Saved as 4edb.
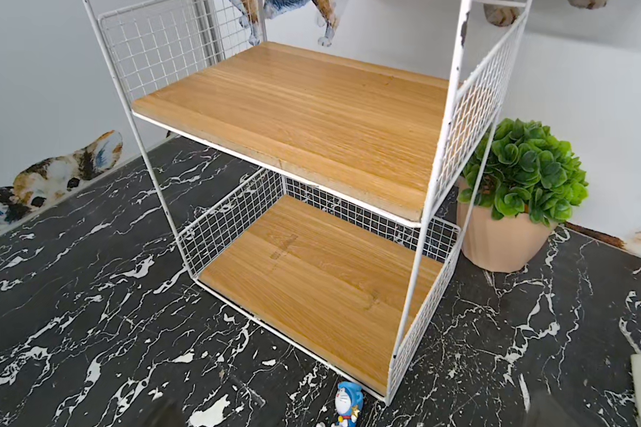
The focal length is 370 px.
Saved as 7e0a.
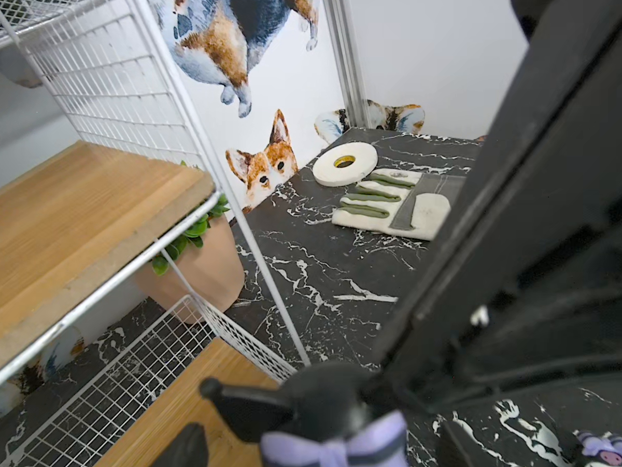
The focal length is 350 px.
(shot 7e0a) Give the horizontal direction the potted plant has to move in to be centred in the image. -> right
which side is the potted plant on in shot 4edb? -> right
